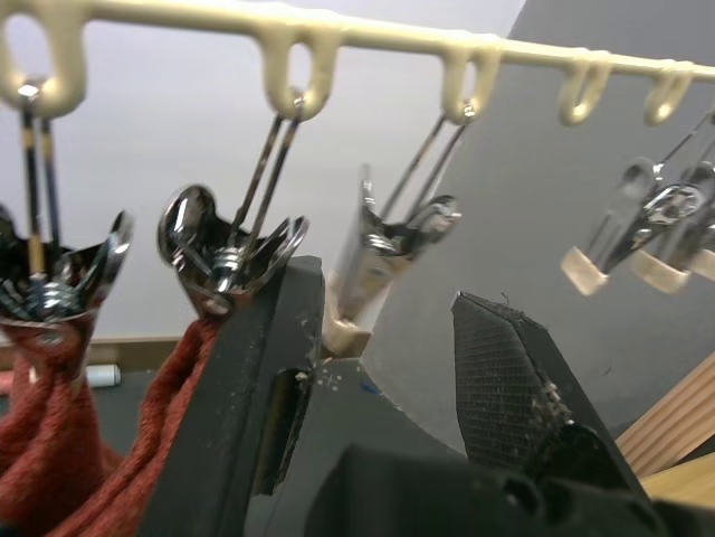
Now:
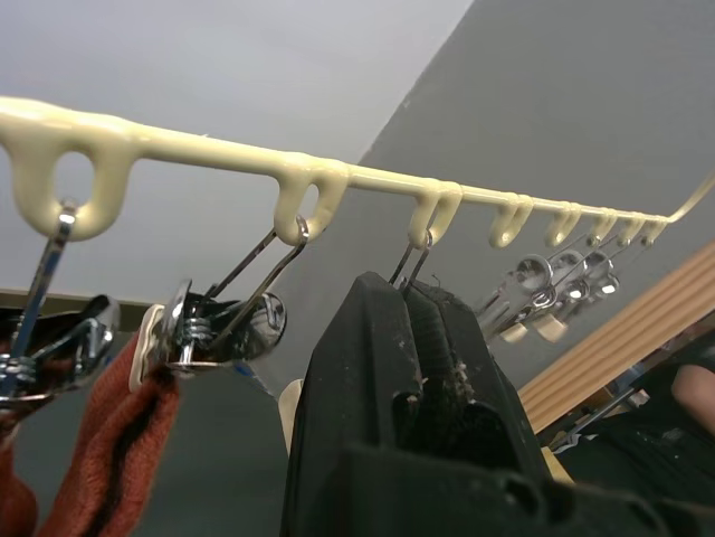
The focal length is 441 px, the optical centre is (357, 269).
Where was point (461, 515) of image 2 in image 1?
on the gripper
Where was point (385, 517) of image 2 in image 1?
on the gripper
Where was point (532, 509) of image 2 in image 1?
on the gripper
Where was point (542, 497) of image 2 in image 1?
on the gripper
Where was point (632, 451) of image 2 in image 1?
out of view
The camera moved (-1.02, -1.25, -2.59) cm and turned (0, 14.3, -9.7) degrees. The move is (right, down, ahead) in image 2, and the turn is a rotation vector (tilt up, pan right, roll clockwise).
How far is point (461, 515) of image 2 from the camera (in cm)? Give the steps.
Same point in image 1: it moves with the camera, so can't triangulate
Estimated depth ~ 4.8 cm
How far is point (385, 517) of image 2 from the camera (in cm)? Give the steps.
Same point in image 1: it moves with the camera, so can't triangulate
Estimated depth ~ 4.7 cm
